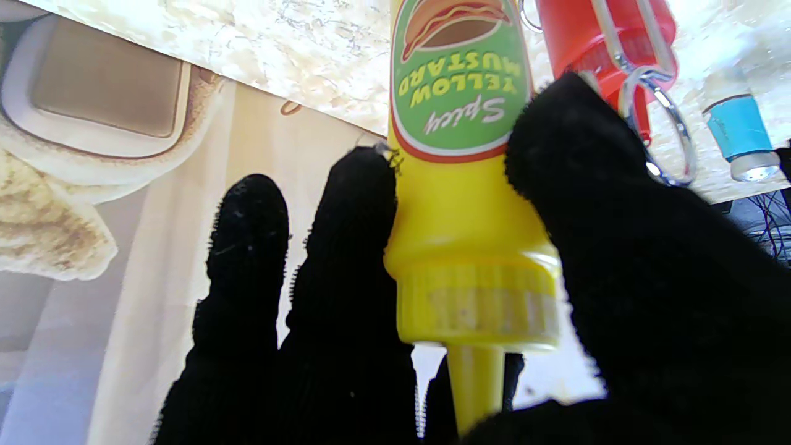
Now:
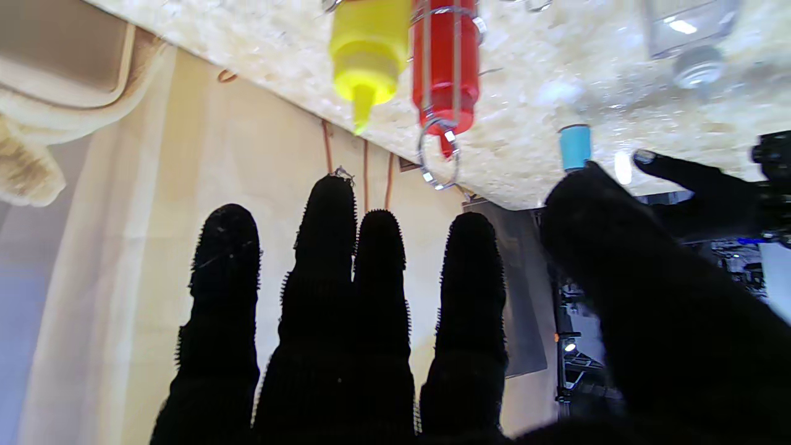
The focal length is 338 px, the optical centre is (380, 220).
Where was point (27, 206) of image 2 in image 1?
[74, 280]
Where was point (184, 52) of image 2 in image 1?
[243, 88]
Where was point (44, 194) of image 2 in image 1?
[93, 264]
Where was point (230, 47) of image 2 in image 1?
[293, 71]
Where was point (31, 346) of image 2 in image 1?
out of view
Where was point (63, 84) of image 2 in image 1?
[115, 133]
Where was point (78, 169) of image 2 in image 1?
[132, 229]
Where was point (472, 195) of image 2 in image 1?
hidden
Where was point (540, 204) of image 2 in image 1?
hidden
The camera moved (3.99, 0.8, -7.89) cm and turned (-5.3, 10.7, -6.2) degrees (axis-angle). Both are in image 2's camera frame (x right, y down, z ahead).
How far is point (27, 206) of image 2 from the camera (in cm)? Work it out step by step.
In image 1: (74, 280)
Lens distortion: small
Corrected for the turn = (74, 280) rotated by (5.3, -10.7, 6.2) degrees = (-67, 214)
Shift in x = -67 - 27 = -94 px
Pixels from centre = -67 - 380 = -447 px
Depth = (focal length * move right - pixels from centre * move ahead) / shift = (338 * 3.99 - (-447) * (-7.89)) / (-94) = (1348.62 - 3526.83) / (-94) = -2178.21 / (-94) = 23.2 cm
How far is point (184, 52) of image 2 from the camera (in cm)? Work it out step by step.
In image 1: (243, 88)
Lens distortion: small
Corrected for the turn = (243, 88) rotated by (5.3, -10.7, 6.2) degrees = (174, 15)
Shift in y = 15 - 52 = -37 px
Pixels from centre = 15 - 220 = -205 px
Depth = (focal length * move down - pixels from centre * move ahead) / shift = (338 * 0.8 - (-205) * (-7.89)) / (-37) = (270.4 - 1617.45) / (-37) = -1347.05 / (-37) = 36.4 cm
